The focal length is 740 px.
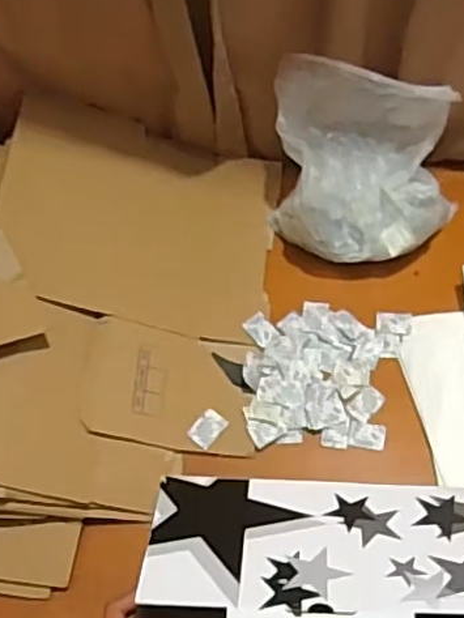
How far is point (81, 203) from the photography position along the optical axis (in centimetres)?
90.1

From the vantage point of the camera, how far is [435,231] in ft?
2.945

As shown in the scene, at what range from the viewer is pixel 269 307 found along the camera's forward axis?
2.899 feet

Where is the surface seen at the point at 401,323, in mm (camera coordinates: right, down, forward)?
(200, 19, 864)

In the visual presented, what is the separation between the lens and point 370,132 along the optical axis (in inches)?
35.77

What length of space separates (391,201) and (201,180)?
241 millimetres

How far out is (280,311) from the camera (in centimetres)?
88.1

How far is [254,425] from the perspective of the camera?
79.8 centimetres

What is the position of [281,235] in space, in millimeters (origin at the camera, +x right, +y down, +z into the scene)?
(64, -84, 941)

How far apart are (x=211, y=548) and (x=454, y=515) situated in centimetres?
21.1

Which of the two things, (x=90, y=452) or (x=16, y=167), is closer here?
(x=90, y=452)

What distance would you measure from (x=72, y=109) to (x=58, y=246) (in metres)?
0.196

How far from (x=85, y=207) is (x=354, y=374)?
1.186 feet

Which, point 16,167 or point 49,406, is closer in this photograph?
point 49,406

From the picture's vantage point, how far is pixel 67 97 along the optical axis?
0.960 metres

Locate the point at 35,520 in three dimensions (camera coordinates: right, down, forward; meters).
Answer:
(-0.195, 0.213, 0.731)

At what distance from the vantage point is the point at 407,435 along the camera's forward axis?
0.788m

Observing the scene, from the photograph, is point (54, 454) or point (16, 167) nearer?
point (54, 454)

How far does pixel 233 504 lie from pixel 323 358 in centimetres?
26.4

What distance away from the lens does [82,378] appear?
79.6 centimetres

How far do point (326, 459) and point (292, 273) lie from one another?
240mm
